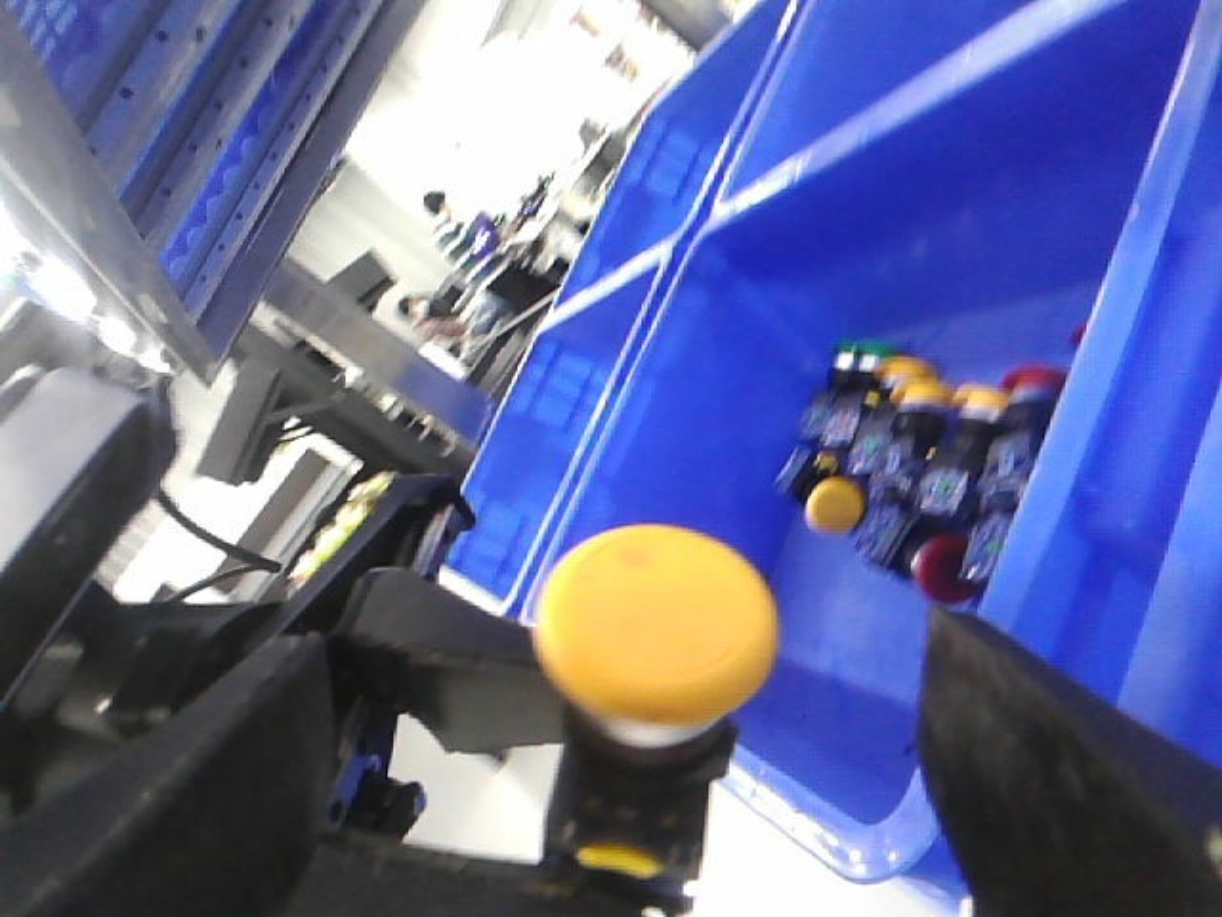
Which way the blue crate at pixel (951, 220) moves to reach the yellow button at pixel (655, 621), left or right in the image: left.
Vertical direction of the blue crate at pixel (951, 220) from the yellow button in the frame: up
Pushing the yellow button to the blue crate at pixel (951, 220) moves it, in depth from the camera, farther
